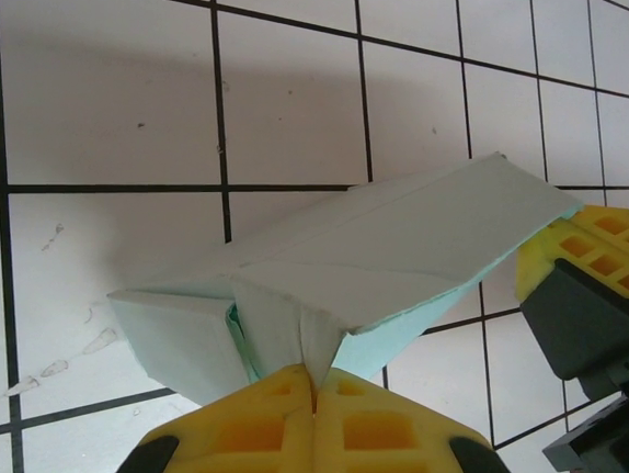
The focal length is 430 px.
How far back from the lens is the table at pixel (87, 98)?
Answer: 19.8 cm
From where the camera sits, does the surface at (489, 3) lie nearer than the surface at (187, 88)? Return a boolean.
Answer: false
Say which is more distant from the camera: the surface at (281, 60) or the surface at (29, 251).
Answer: the surface at (281, 60)
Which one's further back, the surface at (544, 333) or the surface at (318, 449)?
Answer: the surface at (544, 333)
